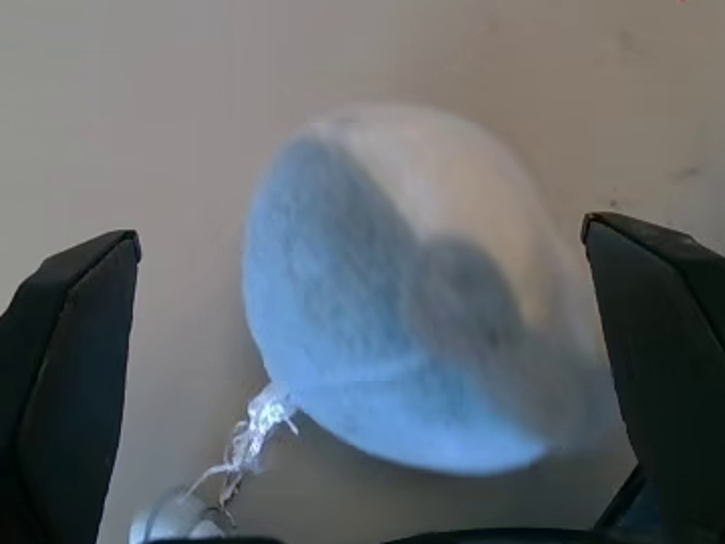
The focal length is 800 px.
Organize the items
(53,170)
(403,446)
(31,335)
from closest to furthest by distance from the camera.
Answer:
(31,335), (403,446), (53,170)

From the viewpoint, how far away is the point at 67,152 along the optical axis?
0.835 feet

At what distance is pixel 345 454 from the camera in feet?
0.655

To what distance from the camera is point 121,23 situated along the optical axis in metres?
0.292

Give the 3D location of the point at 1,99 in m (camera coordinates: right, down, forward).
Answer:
(-0.128, -0.061, 0.269)

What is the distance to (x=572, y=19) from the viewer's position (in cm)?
28.8

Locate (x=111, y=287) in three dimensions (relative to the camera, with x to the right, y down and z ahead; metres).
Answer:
(-0.035, 0.002, 0.109)

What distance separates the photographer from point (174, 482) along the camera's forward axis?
194 mm

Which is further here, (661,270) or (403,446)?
(403,446)

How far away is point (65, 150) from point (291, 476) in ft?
0.442

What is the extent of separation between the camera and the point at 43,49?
0.932 feet

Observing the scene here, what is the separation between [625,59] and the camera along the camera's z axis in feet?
0.901

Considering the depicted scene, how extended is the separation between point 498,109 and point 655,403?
0.176 m

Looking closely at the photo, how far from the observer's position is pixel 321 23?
11.39 inches

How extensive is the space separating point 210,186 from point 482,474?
0.387ft

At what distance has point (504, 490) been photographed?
0.194m

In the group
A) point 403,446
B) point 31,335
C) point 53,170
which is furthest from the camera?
point 53,170

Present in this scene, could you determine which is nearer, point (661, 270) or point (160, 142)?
point (661, 270)

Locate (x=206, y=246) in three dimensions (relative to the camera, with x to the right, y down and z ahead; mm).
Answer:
(-46, -8, 233)

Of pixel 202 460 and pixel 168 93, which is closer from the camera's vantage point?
pixel 202 460

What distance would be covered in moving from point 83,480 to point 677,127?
0.729 ft

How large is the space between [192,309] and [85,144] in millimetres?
77
